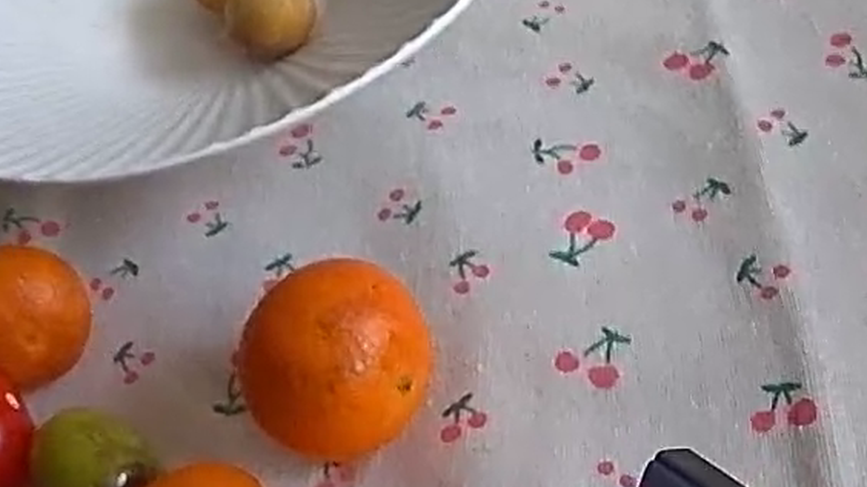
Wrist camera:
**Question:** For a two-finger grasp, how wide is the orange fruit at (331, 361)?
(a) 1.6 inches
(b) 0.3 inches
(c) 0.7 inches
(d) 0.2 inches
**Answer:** a

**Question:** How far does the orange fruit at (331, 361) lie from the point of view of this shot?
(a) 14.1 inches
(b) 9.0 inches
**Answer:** b

